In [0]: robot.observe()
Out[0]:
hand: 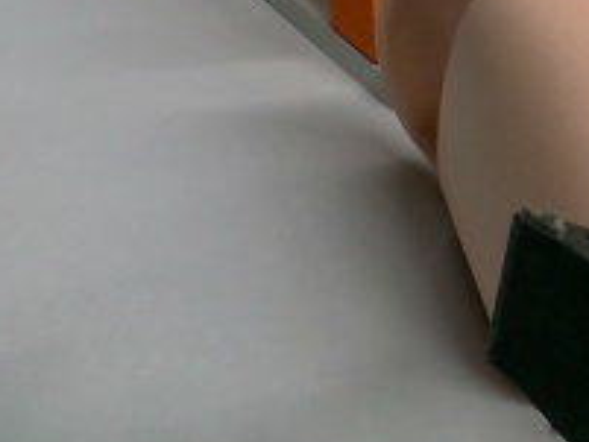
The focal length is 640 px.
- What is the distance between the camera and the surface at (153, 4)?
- around 32.5 centimeters
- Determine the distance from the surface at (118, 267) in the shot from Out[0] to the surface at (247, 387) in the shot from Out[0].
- around 5.3 centimeters
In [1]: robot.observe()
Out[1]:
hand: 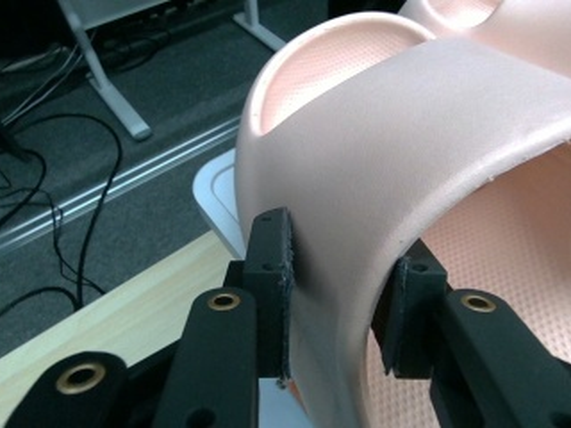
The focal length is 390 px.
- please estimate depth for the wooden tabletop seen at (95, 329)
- around 36.1 centimeters
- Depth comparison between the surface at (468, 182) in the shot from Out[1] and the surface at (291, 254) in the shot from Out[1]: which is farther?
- the surface at (291, 254) in the shot from Out[1]
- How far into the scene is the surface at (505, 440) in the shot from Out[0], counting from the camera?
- around 18.2 centimeters
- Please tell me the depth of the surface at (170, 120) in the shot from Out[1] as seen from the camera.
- around 150.9 centimeters
